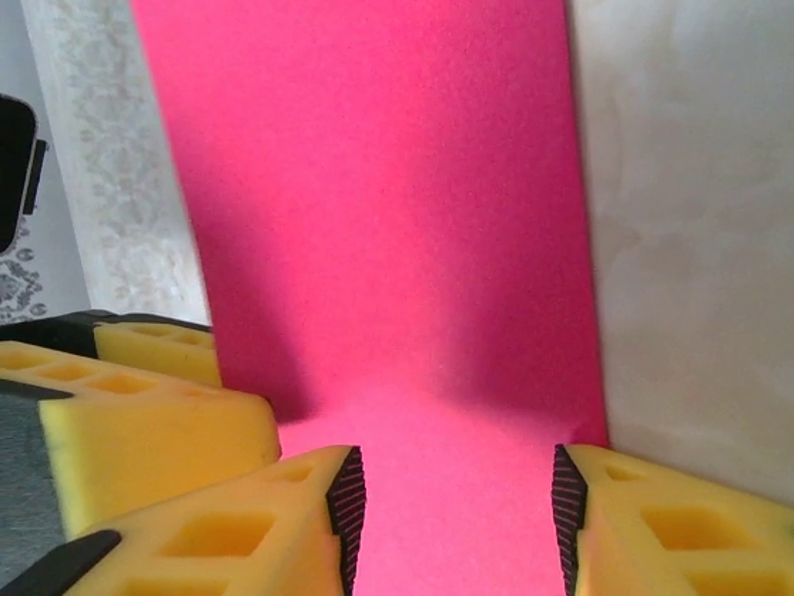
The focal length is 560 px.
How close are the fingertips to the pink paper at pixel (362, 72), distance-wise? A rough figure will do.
Approximately 7 cm.
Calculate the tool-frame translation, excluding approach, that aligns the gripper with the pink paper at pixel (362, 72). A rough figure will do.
Left 2 cm, then up 6 cm.
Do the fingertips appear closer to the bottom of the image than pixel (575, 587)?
No.
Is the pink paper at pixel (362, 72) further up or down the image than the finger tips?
Up.
